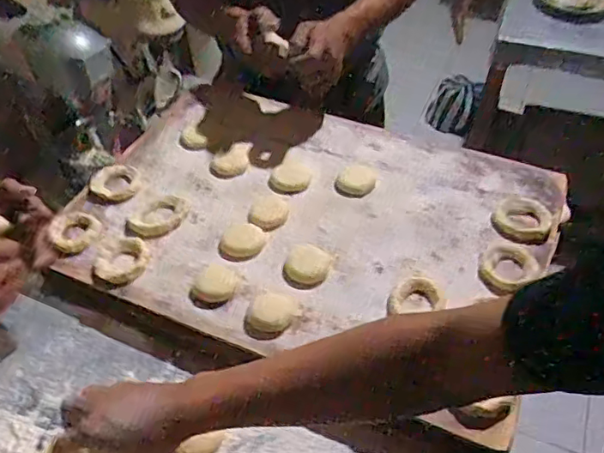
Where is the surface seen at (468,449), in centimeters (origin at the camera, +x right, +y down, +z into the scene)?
(15.9, 21.3, 53.6)

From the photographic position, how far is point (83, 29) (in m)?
1.574

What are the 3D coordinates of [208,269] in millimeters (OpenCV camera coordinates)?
(-112, 52, 681)

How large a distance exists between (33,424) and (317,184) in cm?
44.2

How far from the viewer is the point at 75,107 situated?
1789mm

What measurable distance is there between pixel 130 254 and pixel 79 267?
6.2cm

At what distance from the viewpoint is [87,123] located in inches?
72.54

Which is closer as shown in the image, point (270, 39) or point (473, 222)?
point (473, 222)

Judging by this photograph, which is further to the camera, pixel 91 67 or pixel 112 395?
pixel 91 67

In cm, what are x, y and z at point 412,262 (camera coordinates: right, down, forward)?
(13.4, 4.4, 68.2)

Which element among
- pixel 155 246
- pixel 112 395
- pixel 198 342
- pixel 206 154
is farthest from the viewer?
pixel 206 154

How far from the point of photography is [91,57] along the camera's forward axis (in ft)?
5.411

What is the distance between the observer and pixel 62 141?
74.19 inches

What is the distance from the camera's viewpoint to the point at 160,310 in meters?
0.654

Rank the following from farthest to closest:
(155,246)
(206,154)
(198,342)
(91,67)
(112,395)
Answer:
(91,67), (206,154), (155,246), (198,342), (112,395)

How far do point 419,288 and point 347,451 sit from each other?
20.0cm

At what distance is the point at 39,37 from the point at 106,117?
1.041 feet

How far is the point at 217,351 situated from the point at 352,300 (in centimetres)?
16.3

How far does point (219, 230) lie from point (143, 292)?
0.123 m

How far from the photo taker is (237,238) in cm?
71.4

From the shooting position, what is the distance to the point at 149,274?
2.219ft

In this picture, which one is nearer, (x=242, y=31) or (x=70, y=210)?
(x=70, y=210)

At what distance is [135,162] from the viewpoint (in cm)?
82.9
